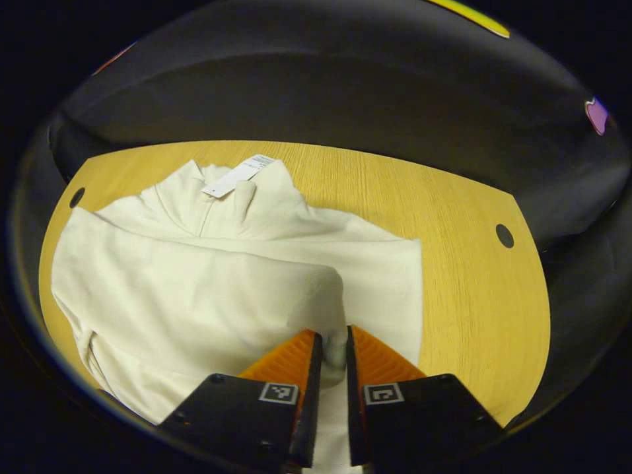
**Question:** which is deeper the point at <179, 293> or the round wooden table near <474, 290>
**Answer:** the round wooden table near <474, 290>

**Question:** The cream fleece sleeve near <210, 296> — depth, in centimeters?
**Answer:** 17.5 cm

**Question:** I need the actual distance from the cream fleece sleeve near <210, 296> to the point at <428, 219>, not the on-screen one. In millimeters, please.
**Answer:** 314 mm

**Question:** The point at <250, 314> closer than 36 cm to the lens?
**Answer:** yes

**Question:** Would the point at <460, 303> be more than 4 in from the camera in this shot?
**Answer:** yes

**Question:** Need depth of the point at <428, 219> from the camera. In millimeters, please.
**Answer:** 294 mm

